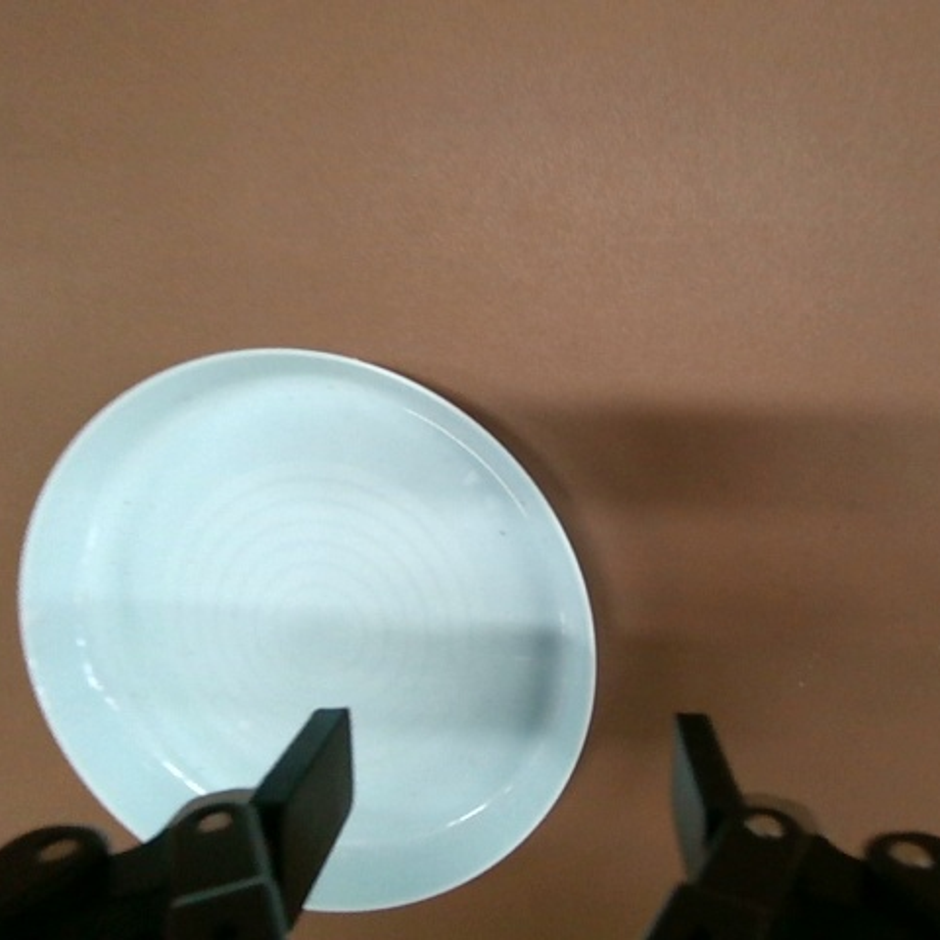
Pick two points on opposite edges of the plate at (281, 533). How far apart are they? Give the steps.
Real size ≈ 18.5 cm
Edge pixels: (36, 509), (584, 736)
Size in pixels = √((584 - 36)² + (736 - 509)²) = 593 px
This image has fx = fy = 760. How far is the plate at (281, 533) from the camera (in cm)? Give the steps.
Depth = focal length · real size / size in pixels = 760 · 18.5 / 593 = 23.7 cm
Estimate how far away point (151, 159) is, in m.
0.226
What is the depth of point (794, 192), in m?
0.207
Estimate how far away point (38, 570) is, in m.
0.242
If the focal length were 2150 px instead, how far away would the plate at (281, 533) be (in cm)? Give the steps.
Depth = focal length · real size / size in pixels = 2150 · 18.5 / 593 = 67.1 cm
